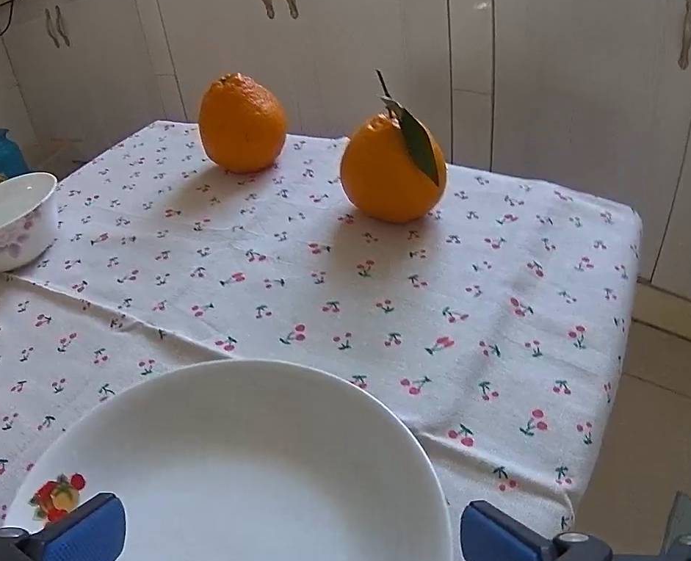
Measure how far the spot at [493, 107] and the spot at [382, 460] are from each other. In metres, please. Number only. 0.952
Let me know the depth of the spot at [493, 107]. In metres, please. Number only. 1.022
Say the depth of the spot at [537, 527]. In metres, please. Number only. 0.221
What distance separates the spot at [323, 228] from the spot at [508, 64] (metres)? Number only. 0.724
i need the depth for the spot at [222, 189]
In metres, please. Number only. 0.492
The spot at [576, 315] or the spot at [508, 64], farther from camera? spot at [508, 64]
